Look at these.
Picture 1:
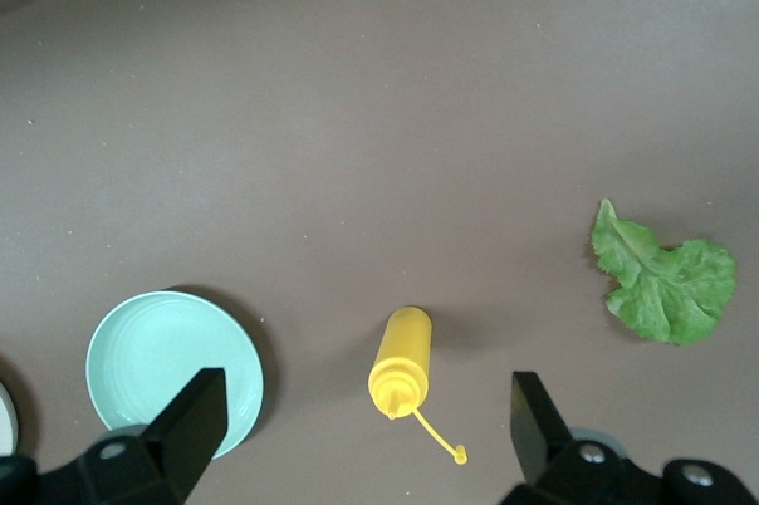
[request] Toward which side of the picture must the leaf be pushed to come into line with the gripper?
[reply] left
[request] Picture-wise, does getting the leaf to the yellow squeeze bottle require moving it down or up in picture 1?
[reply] down
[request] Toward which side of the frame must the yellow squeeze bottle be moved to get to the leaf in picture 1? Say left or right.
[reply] right
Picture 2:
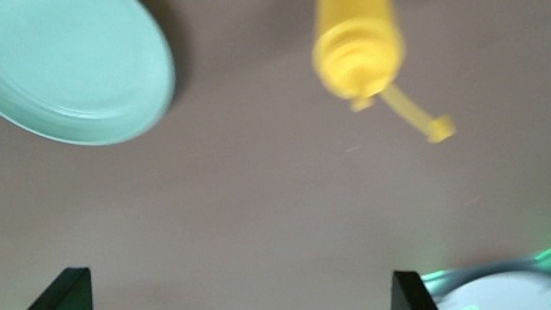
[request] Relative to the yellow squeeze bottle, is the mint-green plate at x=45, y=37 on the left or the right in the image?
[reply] left
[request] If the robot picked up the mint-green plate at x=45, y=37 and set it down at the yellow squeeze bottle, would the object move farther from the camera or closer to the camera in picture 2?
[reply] closer
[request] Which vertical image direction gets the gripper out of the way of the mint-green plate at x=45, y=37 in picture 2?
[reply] down
